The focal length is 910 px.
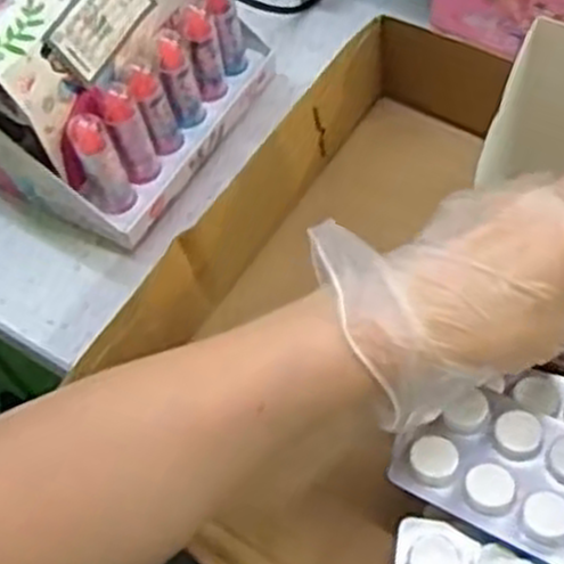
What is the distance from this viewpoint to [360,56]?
0.492 metres

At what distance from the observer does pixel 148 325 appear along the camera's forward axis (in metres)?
0.432

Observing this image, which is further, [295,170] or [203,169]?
[203,169]

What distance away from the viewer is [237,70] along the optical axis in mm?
549

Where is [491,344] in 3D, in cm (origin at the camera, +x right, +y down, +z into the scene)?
(8.1, 2.4, 34.9)

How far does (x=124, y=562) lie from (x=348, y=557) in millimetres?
123

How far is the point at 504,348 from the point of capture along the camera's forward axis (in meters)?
0.354

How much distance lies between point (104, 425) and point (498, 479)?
6.32 inches

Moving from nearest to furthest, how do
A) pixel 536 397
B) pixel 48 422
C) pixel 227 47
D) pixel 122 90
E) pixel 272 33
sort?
pixel 48 422
pixel 536 397
pixel 122 90
pixel 227 47
pixel 272 33

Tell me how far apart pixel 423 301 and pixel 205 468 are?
0.100m

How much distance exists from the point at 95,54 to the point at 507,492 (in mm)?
290

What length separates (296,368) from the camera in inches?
13.38

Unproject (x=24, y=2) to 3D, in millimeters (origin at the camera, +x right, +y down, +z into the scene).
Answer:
(-125, -136, 444)

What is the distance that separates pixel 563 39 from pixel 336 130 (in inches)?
6.07

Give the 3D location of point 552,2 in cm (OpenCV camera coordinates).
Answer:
(15.1, -15.6, 49.0)

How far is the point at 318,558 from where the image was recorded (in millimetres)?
423

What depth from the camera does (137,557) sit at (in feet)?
1.107

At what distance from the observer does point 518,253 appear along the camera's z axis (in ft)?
1.164

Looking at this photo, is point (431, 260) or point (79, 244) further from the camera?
point (79, 244)

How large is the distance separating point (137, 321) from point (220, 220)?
6.8 centimetres

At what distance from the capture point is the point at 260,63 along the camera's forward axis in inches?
21.86

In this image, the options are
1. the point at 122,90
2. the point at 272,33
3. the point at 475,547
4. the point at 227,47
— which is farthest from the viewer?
the point at 272,33

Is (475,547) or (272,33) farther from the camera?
(272,33)
